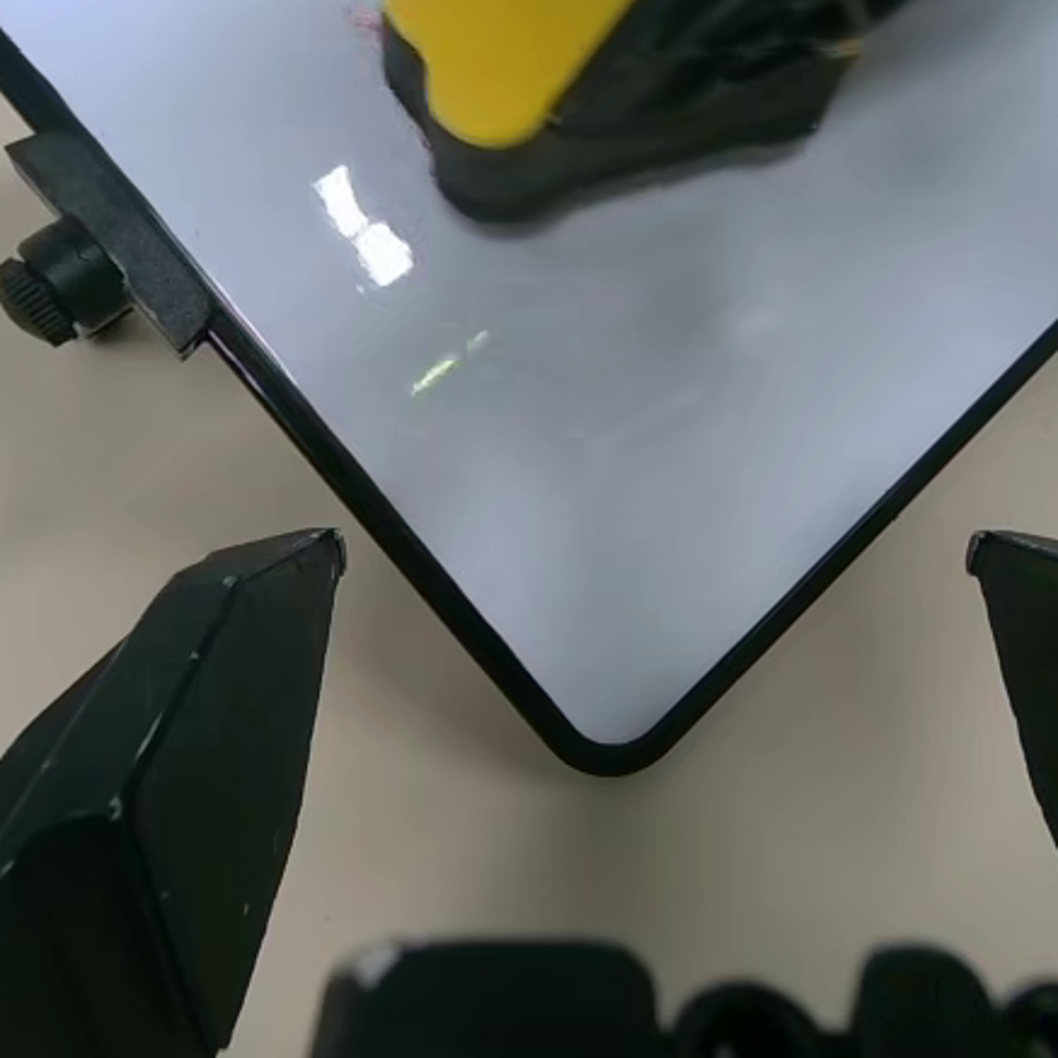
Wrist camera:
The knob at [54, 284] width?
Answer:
0.014 metres
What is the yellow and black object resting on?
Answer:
The yellow and black object is on a glossy white board with a black rim.
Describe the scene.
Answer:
A glossy white board with a black rim lies on a beige surface, with one rounded corner pointing toward the camera. A yellow and black object sits on the board near the top, and a black fitting with a knob is attached to the board's left edge. Dark gripper fingers show at the left and right sides.
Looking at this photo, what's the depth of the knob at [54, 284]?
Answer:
0.121 metres
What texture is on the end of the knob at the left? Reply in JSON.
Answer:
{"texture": "ridged"}
